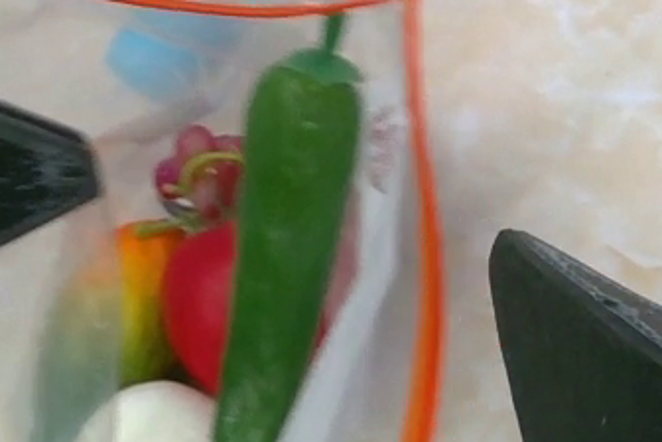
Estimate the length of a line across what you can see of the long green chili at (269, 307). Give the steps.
Physical size: about 2.4 cm
Endpoints: (231, 302), (322, 316)
Size in the image = sqrt((322 - 231)^2 + (316 - 302)^2) = 92 px
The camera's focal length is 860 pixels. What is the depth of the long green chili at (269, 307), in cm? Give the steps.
Distance from the camera = focal length * physical size / size in the image = 860 * 2.4 / 92 = 22.4 cm
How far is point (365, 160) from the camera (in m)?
0.223
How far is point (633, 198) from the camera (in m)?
0.351
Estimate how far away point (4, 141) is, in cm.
17.9
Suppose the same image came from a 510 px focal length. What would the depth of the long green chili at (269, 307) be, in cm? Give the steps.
Distance from the camera = focal length * physical size / size in the image = 510 * 2.4 / 92 = 13.3 cm
